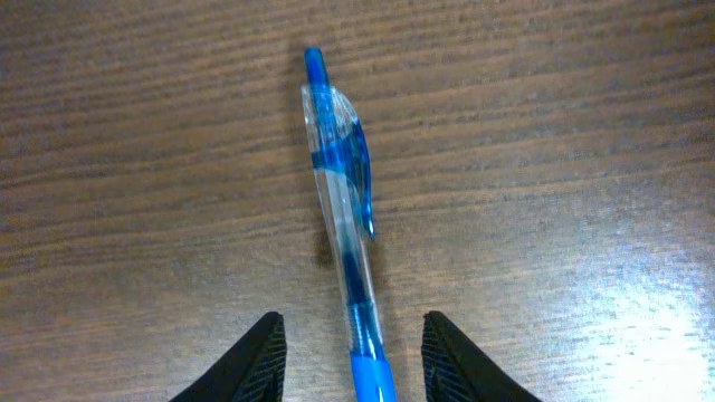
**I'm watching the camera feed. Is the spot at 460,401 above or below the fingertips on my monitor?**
In the photo, the spot at 460,401 is below the fingertips.

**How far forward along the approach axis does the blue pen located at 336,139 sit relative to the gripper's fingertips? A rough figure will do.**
Along the tool axis, the blue pen located at 336,139 sits beyond the tool tip by 1 in.

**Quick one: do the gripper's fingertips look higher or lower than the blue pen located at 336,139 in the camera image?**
In the camera image, the gripper's fingertips appear lower than the blue pen located at 336,139.

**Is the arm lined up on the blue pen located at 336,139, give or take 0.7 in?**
no

